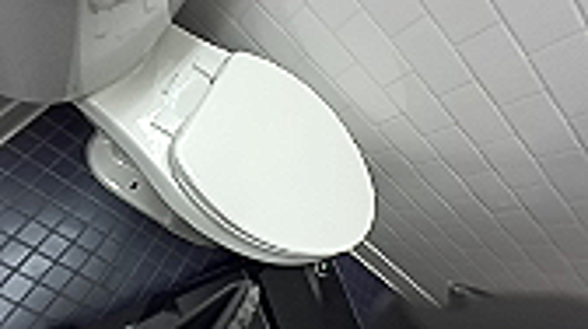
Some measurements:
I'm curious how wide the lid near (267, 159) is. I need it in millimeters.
My estimate is 412 mm.
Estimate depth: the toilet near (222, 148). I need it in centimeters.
The toilet near (222, 148) sits about 52.8 cm away.
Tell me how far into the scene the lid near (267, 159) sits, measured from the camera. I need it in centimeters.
Looks like 57.7 cm.
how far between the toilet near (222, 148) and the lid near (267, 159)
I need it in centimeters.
Estimated: 8.9 cm.
